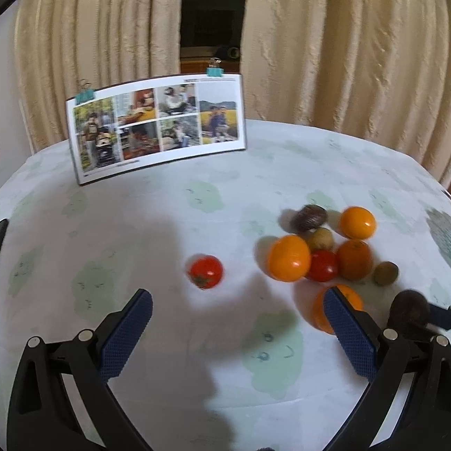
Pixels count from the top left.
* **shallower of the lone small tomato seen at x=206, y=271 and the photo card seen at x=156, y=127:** the lone small tomato
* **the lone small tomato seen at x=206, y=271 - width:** 3 centimetres
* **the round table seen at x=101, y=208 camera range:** 23 centimetres
